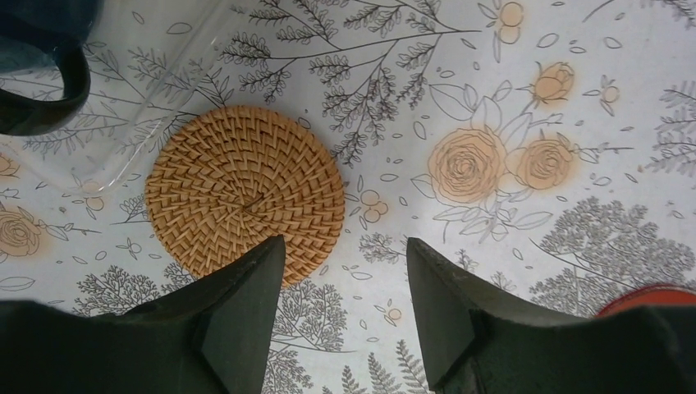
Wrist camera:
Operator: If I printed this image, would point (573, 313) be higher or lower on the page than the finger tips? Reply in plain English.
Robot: In the image, point (573, 313) appears lower than the finger tips.
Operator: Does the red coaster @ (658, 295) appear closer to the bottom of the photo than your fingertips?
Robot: Yes.
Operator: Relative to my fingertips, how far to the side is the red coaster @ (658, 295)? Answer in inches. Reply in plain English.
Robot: Measured sideways from the fingers, the position of the red coaster @ (658, 295) is 7.2 in right.
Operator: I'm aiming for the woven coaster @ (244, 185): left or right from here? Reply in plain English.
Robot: From the hand's current position, the woven coaster @ (244, 185) is to the left.
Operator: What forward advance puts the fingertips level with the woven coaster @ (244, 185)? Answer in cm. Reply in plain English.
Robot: The forward distance from the fingertips along the tool axis to the woven coaster @ (244, 185) is 3.7 cm.
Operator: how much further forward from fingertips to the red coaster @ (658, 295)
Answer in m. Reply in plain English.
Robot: For the fingertips to be even with the red coaster @ (658, 295), the arm must advance 0.008 m.
